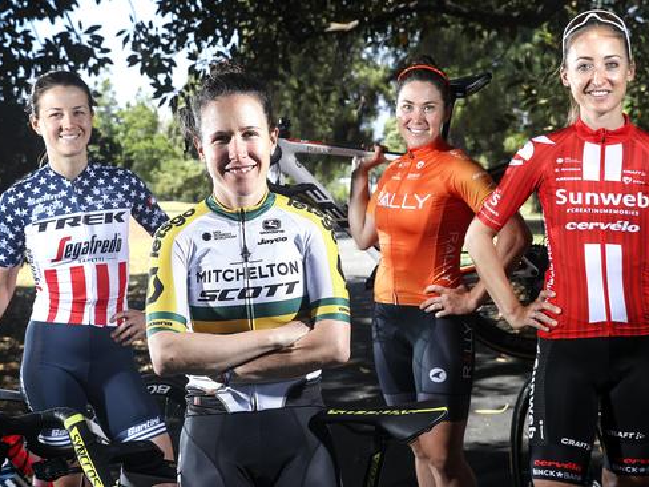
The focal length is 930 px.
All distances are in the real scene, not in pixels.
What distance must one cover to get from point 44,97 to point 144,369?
6.58 m

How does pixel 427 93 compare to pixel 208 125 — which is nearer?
pixel 208 125

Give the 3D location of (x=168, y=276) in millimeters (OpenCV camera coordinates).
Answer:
(-431, 90, 2575)

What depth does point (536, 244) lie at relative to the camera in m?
8.23

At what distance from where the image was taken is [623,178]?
3.45m

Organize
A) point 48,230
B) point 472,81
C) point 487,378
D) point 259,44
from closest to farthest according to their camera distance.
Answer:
point 48,230 → point 472,81 → point 487,378 → point 259,44

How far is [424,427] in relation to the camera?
245 cm

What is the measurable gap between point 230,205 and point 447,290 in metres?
1.88

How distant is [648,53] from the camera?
14.7 meters

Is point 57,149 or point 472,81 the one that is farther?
point 472,81

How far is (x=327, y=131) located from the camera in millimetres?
27023

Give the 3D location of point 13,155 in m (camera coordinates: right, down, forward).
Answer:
(-3.98, -1.14, 12.03)

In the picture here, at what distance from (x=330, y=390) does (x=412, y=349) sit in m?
4.71

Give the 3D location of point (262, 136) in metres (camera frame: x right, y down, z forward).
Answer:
(-0.18, -0.30, 2.65)

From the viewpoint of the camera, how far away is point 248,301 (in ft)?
8.58

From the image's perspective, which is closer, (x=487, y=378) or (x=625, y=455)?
(x=625, y=455)

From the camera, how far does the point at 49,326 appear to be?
414 cm

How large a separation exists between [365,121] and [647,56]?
1728cm

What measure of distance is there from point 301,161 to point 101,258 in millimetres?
4767

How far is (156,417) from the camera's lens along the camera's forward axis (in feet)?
13.3

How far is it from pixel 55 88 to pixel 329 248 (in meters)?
2.01

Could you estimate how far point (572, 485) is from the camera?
3456mm

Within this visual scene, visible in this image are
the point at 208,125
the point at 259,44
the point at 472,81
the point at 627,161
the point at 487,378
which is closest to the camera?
the point at 208,125
